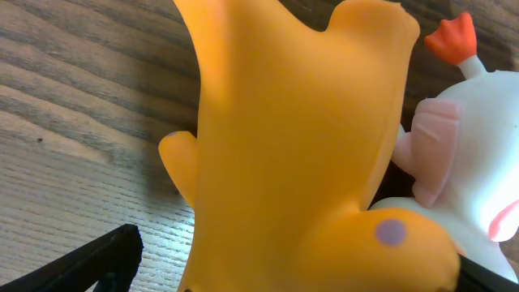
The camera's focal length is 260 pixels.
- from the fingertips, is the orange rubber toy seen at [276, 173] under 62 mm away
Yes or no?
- yes
